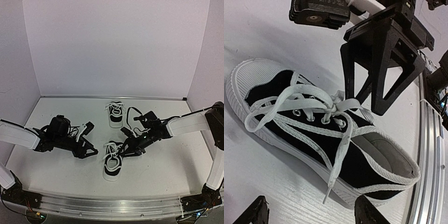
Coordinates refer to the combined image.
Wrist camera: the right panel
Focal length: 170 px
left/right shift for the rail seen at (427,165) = right 0.224 m
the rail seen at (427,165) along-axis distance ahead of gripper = 0.144 m
